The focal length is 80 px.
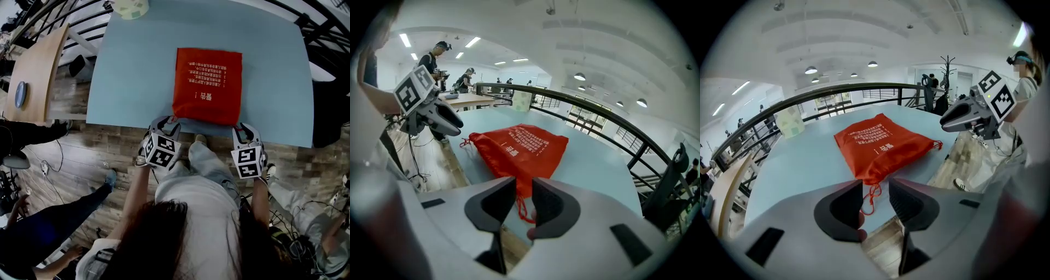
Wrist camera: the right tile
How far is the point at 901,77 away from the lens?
3.888 meters

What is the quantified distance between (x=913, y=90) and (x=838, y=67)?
16.089 ft

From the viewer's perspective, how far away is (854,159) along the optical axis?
0.206 metres

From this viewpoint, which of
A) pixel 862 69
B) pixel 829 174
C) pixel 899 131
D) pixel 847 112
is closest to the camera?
pixel 829 174

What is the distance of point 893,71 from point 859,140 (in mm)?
5495

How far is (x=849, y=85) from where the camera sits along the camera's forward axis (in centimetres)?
72.5

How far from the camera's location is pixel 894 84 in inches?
39.62

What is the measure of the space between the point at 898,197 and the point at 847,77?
7.026 metres

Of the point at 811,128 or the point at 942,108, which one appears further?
the point at 942,108

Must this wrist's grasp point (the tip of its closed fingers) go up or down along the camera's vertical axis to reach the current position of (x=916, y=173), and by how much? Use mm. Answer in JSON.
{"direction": "down", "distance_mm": 34}

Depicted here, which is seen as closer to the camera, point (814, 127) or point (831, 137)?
point (831, 137)

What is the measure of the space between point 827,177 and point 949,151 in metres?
0.392

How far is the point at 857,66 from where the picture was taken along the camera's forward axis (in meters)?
4.550

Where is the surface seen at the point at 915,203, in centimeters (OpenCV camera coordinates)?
(3.4, 5.6, 5.7)

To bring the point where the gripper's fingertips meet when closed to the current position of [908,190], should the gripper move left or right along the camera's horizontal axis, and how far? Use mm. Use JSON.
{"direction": "right", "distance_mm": 23}

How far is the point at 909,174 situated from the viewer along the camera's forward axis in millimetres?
185

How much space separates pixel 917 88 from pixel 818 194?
177.5cm

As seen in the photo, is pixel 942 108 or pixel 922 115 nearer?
pixel 922 115

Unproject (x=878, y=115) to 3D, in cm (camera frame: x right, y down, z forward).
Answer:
(1.1, -12.4, 43.2)

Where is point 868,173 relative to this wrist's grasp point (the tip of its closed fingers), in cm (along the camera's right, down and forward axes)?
(-2.2, 1.4, 4.2)

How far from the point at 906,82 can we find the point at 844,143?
509.2 centimetres

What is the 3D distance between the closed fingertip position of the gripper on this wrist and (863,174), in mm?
73

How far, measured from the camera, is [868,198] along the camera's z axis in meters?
0.145

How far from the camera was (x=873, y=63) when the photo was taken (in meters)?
3.402

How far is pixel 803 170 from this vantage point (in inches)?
7.80

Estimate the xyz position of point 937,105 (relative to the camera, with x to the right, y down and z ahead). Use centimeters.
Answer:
(91.6, -50.3, 102.5)

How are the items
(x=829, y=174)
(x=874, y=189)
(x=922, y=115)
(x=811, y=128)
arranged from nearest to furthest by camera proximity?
1. (x=874, y=189)
2. (x=829, y=174)
3. (x=811, y=128)
4. (x=922, y=115)
